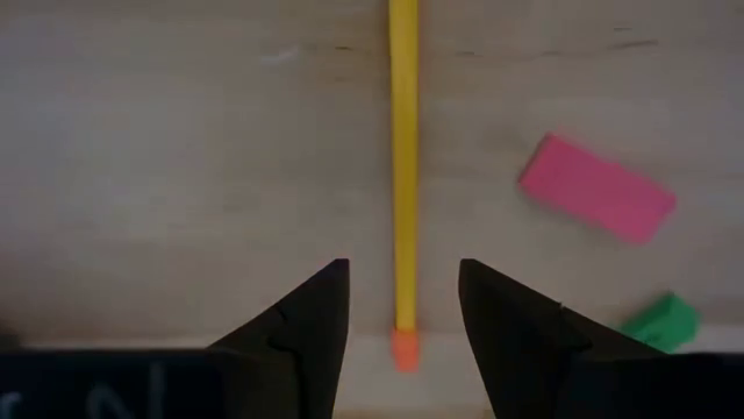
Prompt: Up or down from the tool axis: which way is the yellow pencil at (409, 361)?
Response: Down.

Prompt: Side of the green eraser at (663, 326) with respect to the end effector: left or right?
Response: Right.

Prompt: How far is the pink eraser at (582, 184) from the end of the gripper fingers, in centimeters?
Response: 6.5 centimeters.

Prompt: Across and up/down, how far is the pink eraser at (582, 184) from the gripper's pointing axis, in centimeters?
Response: Right 5.7 centimeters / up 2.3 centimeters.

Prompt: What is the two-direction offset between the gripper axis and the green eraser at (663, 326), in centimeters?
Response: Right 10.8 centimeters / down 4.0 centimeters.

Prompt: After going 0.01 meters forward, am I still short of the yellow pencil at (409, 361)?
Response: Yes.

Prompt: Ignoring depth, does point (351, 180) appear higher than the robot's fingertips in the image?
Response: Yes.

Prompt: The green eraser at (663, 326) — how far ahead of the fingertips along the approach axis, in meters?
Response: 0.031 meters.

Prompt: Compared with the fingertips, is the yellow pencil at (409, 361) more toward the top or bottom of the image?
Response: Bottom.

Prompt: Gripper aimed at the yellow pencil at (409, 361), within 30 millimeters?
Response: No.

